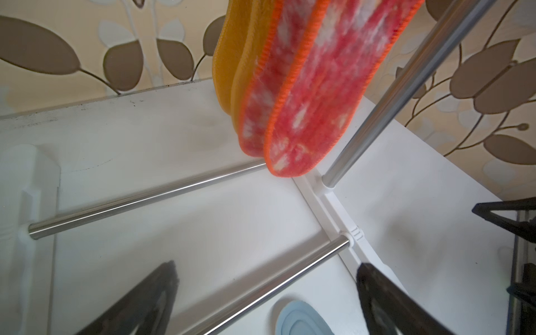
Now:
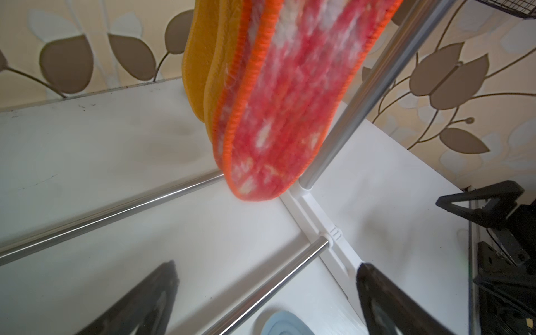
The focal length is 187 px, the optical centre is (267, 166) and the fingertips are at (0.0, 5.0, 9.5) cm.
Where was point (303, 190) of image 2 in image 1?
[326, 188]
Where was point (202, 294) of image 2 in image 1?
[225, 276]
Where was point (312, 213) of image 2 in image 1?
[334, 211]
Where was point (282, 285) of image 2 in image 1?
[296, 278]
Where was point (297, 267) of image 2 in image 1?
[314, 263]
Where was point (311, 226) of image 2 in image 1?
[332, 224]
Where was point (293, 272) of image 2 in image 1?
[309, 266]
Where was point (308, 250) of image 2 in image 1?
[327, 247]
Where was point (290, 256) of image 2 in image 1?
[308, 251]
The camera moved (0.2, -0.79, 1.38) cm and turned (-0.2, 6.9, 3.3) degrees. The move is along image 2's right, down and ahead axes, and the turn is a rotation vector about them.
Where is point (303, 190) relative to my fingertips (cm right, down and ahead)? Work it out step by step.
Same point in image 1: (326, 188)
Lens distortion: small
With the camera's turn undone = (326, 188) rotated by (0.2, -6.9, -3.3) degrees = (303, 184)
Parallax in y = 184 - 190 = -6 px, too small to triangulate
Depth by eye ~ 29.0 cm
Right of the camera ~ 5.6 cm
Down from the camera ~ 3.4 cm
Offset = (right, down, depth) - fingertips = (5.6, 3.4, 29.0) - (0.0, 5.0, 9.5) = (5.6, -1.6, 19.5) cm
Is that point where the fingertips would close? no
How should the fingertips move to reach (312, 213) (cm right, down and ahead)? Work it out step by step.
Same point in image 1: (334, 211)
Lens distortion: small
With the camera's turn undone = (334, 211) rotated by (0.2, -6.9, -3.3) degrees = (312, 206)
Parallax in y = 206 - 213 = -7 px, too small to triangulate
Depth by eye ~ 28.4 cm
Right of the camera ~ 6.8 cm
Down from the camera ~ 6.6 cm
Offset = (right, down, depth) - fingertips = (6.8, 6.6, 28.4) - (0.0, 5.0, 9.5) = (6.8, 1.6, 18.9) cm
Is that point where the fingertips would close? no
